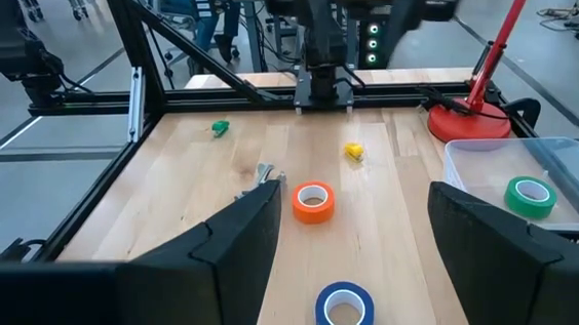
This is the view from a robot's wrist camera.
1. As seen by the hand camera, should the hand move up or down to line up on the purple-blue tape roll seen at <343, 292>? Use a full sentence.
Aiming the end effector at the purple-blue tape roll seen at <343, 292> requires, in the camera image, a move down.
2. What's the approach-axis offset to the purple-blue tape roll seen at <343, 292> from the fingertips? Use a full sentence.
Ignoring sideways offset, the purple-blue tape roll seen at <343, 292> is ahead of the fingertips along the gripper's pointing direction by 18.3 cm.
